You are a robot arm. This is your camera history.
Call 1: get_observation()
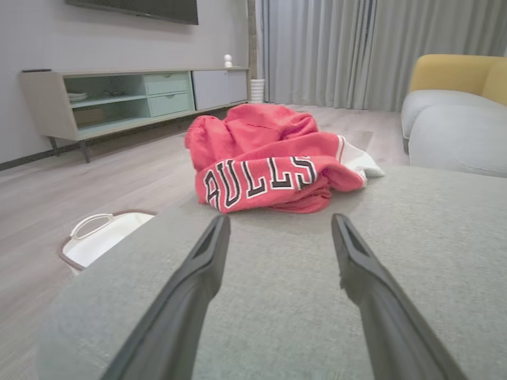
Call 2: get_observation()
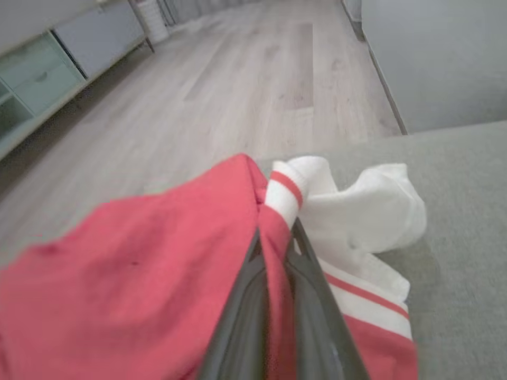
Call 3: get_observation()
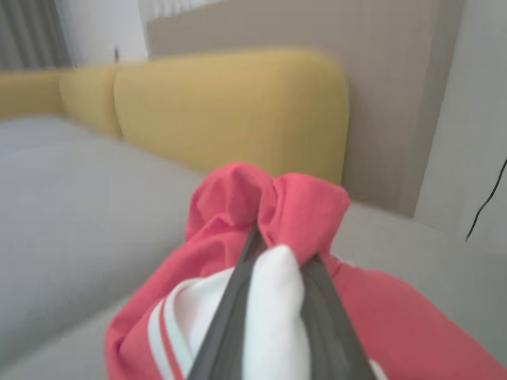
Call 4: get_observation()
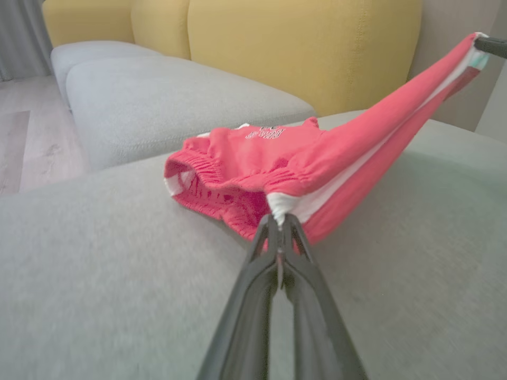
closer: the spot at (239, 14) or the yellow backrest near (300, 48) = the yellow backrest near (300, 48)
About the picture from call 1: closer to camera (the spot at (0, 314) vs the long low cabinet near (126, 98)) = the spot at (0, 314)
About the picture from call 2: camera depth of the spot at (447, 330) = 0.133 metres
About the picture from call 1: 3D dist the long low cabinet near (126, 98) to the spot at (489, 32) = 3.691 metres
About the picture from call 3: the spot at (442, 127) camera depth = 0.758 metres
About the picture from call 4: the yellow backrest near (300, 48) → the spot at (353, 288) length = 0.795 metres
